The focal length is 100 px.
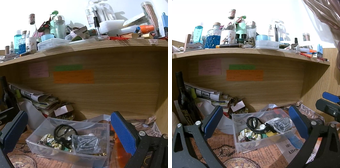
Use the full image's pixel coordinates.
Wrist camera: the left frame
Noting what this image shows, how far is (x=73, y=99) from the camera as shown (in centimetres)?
49.5

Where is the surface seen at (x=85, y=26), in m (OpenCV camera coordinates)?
(0.007, -0.115, 0.177)

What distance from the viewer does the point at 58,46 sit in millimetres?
212

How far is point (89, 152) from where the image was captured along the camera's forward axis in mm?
219

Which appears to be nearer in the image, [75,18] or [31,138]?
[31,138]

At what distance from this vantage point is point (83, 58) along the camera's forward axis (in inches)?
16.90

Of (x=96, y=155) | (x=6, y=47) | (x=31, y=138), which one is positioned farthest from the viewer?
(x=6, y=47)

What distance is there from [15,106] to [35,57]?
0.896ft

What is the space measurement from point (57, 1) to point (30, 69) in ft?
1.460

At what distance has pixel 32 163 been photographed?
215 mm

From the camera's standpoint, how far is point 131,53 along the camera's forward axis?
36.3 centimetres

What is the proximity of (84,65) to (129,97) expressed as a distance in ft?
0.825

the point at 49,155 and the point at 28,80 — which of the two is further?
the point at 28,80

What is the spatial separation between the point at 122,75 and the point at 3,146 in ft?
1.408

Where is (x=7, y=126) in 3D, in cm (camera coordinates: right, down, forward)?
(-6.5, 3.8, 6.0)

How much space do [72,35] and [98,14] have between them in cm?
19.1

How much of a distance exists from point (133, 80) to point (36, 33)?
1.409 ft

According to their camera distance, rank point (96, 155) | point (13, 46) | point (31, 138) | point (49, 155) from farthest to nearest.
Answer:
point (13, 46) → point (31, 138) → point (49, 155) → point (96, 155)

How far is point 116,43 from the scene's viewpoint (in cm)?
18.4

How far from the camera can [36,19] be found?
441mm

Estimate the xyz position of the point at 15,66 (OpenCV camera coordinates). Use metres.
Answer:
(-0.421, -0.114, 0.499)

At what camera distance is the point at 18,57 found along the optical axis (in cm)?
26.4

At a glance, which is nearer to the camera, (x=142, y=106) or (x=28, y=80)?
(x=142, y=106)
